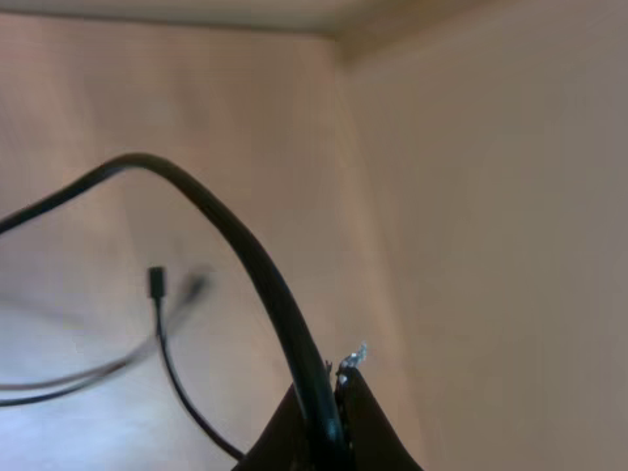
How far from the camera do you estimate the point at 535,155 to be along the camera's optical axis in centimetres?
49.4

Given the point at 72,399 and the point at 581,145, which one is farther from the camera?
the point at 581,145

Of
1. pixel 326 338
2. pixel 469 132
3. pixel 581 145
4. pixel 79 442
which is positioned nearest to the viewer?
pixel 79 442

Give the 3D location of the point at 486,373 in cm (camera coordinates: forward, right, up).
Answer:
(60.5, 25.1, -20.1)

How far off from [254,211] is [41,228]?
0.22 metres

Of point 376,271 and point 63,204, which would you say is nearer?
point 63,204

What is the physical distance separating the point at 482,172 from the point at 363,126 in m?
0.19

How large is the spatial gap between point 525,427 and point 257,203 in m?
0.49

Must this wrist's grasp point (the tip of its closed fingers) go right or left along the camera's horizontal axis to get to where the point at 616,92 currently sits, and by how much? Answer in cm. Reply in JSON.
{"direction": "right", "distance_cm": 31.7}

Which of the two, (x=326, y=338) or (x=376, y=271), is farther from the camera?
(x=376, y=271)

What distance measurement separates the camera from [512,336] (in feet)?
1.86

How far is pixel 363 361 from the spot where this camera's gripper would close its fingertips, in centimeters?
57.0

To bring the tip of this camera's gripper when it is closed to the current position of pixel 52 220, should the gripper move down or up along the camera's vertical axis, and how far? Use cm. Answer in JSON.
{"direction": "up", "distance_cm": 4.7}

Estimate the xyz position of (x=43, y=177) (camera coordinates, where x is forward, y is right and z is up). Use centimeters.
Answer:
(36.9, -22.7, 4.9)

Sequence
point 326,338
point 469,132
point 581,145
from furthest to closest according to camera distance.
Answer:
point 326,338, point 469,132, point 581,145

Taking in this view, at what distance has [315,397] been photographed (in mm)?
70

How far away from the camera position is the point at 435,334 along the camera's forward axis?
643 millimetres

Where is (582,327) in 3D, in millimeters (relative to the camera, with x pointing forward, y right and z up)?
(505, 333, -114)

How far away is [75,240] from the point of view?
380mm

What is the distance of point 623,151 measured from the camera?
43.8 cm

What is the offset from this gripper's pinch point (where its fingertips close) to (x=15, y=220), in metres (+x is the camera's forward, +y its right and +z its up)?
(0.256, -0.243, 0.046)

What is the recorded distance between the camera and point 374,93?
1.996ft

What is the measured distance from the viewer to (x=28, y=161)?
0.36 metres

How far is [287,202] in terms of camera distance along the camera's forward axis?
22.18 inches

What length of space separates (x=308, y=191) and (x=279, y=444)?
541mm

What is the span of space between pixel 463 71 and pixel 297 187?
25.9cm

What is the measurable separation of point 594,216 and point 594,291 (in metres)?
0.09
